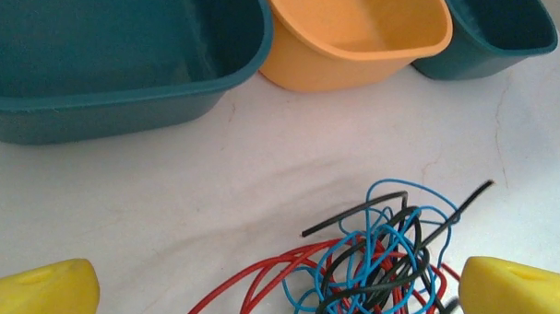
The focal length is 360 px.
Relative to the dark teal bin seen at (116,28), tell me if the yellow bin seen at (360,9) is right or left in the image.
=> right
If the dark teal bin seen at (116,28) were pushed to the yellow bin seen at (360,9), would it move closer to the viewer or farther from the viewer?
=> farther
